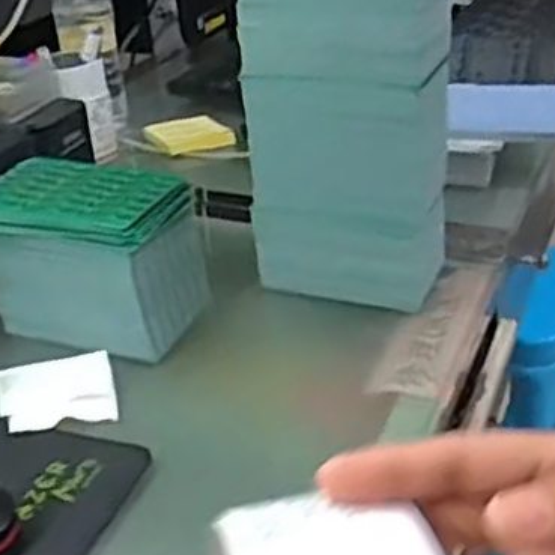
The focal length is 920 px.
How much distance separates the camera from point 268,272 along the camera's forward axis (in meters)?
0.737

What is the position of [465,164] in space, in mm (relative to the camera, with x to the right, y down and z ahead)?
(184, -110, 900)

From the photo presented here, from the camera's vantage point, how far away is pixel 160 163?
3.394ft

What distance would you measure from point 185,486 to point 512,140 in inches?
18.07

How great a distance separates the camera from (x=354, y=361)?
2.511ft

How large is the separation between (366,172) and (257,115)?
89 millimetres

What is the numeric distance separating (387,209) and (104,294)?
210 millimetres

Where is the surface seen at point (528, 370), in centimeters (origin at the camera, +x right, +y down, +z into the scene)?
(33.7, 12.5, 122.1)

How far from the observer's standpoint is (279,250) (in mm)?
725

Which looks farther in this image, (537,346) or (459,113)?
(537,346)

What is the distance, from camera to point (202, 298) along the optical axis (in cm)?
71.6

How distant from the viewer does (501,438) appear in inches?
10.73

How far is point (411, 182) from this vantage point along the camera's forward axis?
66.1 centimetres

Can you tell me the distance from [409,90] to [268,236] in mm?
166

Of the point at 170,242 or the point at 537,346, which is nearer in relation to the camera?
the point at 170,242

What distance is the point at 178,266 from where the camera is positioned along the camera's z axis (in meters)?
0.679

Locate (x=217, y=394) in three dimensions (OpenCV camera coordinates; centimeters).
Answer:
(-5.1, 10.0, 78.6)

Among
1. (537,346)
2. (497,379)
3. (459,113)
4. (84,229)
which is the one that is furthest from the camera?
(537,346)

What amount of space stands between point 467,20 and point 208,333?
727mm

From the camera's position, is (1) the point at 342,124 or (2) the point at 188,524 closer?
(1) the point at 342,124

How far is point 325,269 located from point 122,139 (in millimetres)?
418

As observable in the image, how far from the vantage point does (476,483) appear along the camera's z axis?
27.4cm

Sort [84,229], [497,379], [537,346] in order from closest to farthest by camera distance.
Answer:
1. [84,229]
2. [497,379]
3. [537,346]
